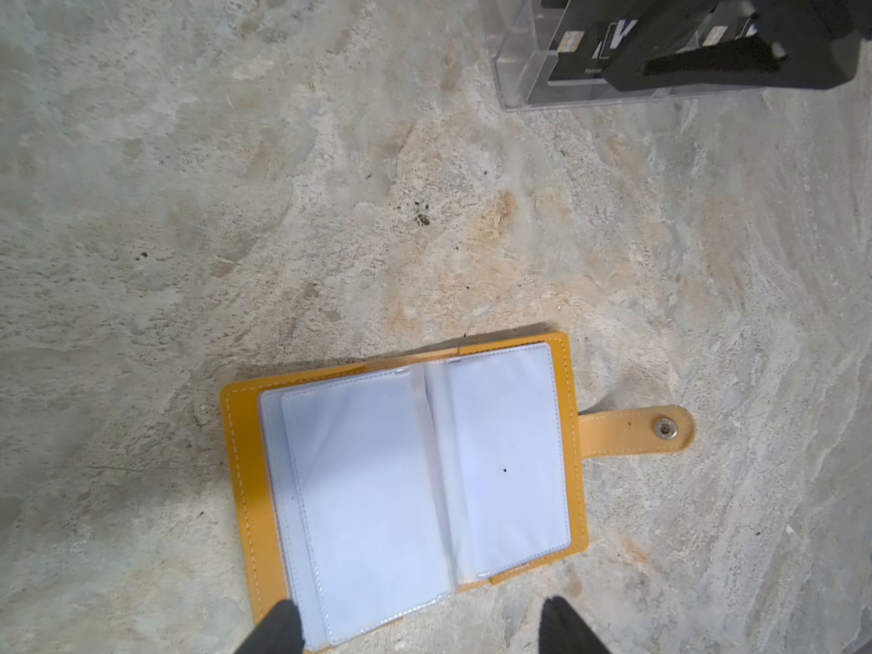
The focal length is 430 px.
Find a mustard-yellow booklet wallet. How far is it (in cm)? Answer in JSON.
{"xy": [409, 485], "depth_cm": 17.9}
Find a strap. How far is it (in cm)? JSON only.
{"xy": [620, 432], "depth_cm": 20.9}
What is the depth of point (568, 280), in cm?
21.5
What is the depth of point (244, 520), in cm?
15.7
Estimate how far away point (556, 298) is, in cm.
21.3
